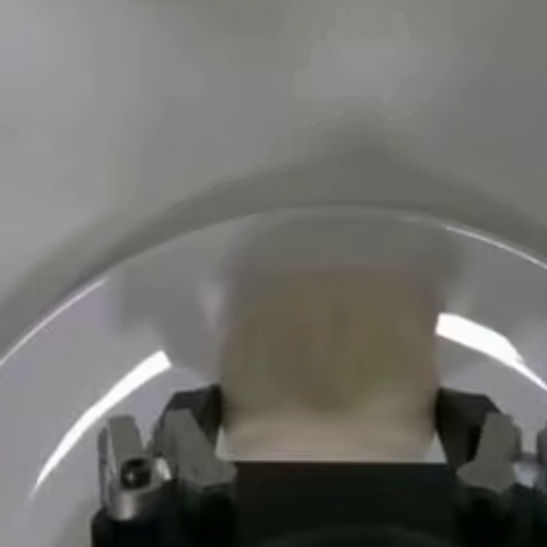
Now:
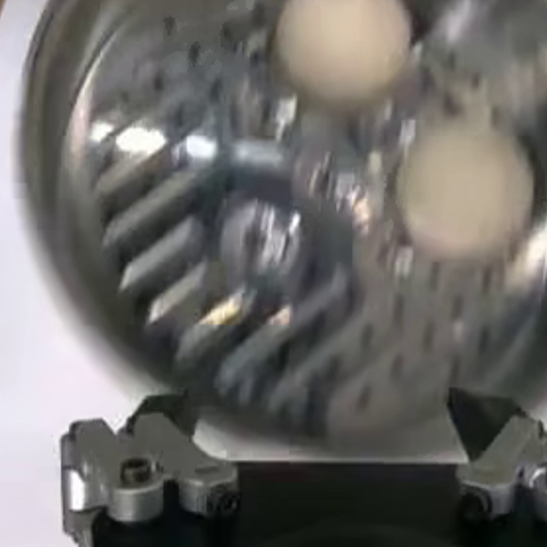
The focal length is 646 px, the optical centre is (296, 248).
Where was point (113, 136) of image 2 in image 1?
out of view
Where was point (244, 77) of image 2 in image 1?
out of view
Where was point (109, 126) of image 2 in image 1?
out of view
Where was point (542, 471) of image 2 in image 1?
on the gripper
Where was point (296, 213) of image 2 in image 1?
out of view
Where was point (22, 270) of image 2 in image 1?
out of view
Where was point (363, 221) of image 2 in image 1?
out of view
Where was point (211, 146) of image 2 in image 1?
out of view
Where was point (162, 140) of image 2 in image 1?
out of view
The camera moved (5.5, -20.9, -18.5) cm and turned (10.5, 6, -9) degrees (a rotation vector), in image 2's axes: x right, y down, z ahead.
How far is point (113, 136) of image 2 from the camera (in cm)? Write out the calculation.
Match in image 1: out of view, so can't triangulate
Depth ≈ 35.1 cm
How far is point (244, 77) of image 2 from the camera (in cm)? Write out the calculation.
Match in image 1: out of view, so can't triangulate
Depth ≈ 37.4 cm
